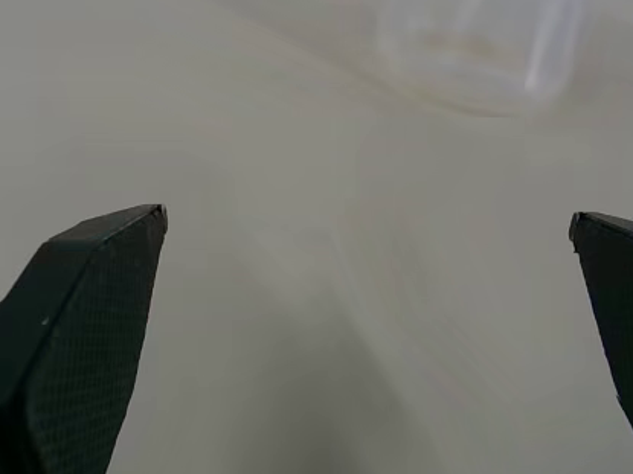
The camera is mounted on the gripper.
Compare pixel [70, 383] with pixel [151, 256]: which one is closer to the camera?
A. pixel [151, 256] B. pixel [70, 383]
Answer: B.
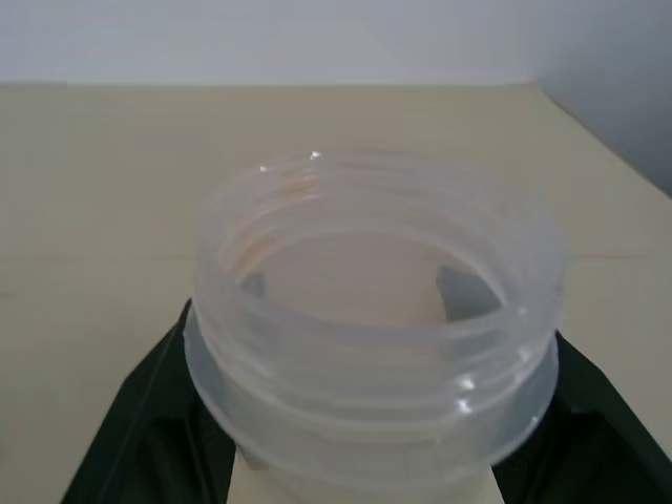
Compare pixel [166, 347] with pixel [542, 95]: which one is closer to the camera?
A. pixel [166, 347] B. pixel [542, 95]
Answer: A.
